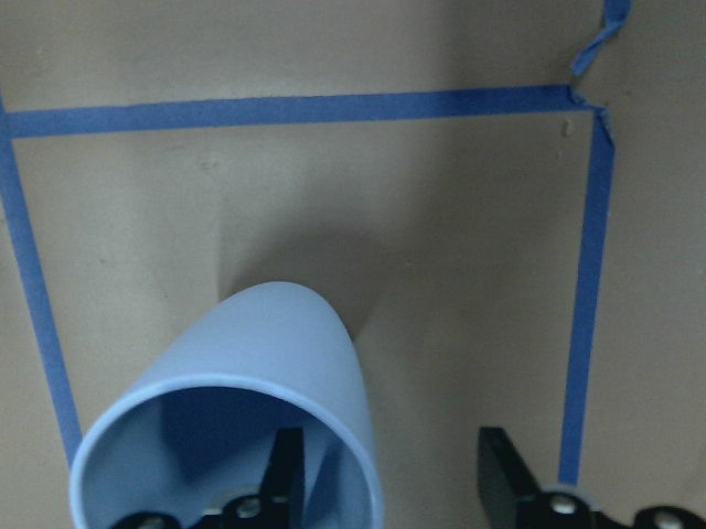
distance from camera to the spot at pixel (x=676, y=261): 217 millimeters
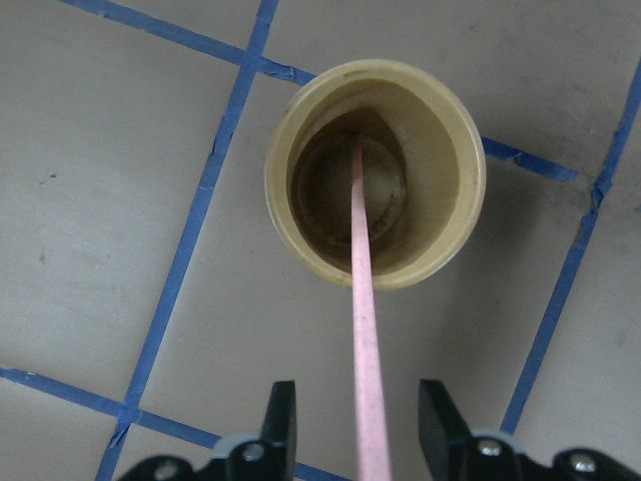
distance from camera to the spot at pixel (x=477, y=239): 298 millimeters
